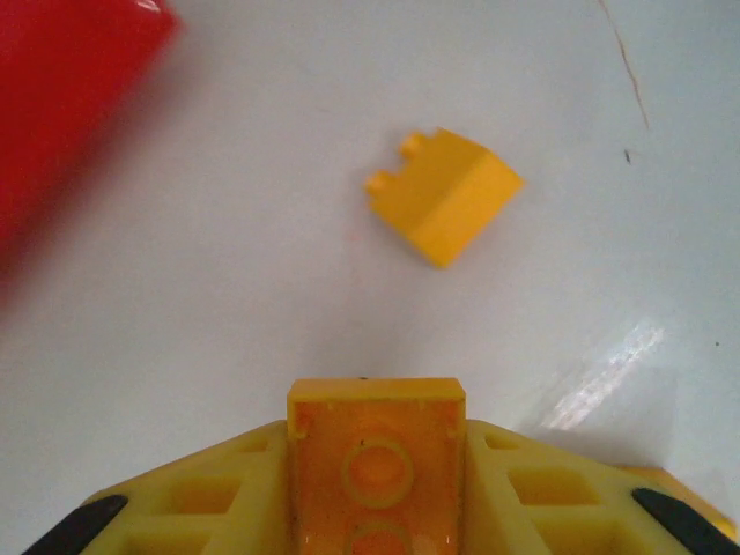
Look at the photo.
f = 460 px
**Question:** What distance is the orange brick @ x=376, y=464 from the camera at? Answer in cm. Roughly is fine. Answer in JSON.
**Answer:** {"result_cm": 8}

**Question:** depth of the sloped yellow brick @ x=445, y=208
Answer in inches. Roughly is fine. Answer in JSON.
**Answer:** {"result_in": 5}

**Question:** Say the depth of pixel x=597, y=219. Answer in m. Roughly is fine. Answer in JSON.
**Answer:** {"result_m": 0.15}

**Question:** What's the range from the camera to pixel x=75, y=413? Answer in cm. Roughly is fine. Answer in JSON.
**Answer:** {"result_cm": 16}

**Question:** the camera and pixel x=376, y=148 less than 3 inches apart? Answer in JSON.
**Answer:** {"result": false}

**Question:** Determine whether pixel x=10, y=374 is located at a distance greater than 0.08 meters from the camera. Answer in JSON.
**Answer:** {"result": true}

